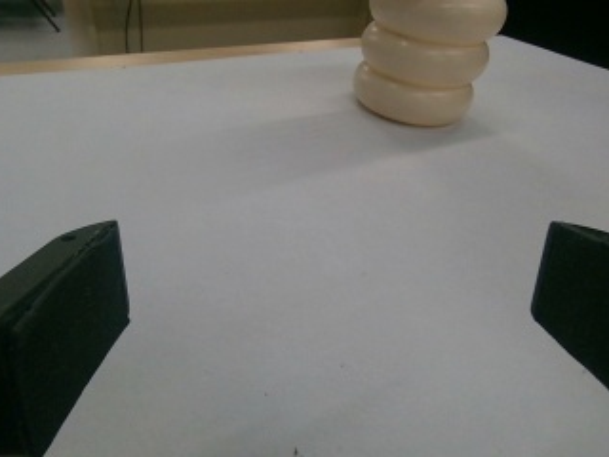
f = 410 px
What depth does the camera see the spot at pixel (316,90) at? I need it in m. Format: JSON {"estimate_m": 0.39}
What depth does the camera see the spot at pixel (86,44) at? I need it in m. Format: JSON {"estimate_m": 1.41}
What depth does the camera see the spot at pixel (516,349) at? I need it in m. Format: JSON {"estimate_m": 0.18}
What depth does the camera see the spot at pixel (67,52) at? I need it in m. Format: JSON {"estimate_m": 2.32}
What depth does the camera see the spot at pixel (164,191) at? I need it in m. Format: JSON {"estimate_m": 0.23}
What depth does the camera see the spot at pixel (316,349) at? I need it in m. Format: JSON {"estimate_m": 0.16}
